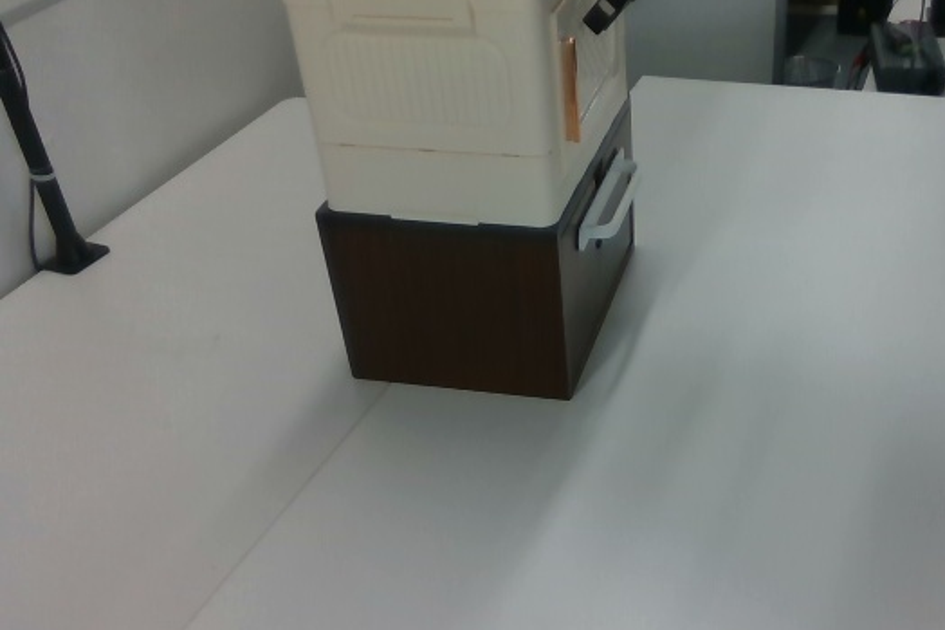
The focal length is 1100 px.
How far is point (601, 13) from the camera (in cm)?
105.2
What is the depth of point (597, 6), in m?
1.050
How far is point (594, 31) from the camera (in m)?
1.071
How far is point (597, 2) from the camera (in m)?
1.055
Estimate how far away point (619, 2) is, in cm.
102.1
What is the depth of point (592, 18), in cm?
106.0
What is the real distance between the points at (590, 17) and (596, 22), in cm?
0.7
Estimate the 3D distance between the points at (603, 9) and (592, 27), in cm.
2.2
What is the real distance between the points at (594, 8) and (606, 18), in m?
0.017
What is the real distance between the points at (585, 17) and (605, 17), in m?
0.024
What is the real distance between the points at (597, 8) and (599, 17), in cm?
0.9
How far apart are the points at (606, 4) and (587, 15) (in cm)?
2.7
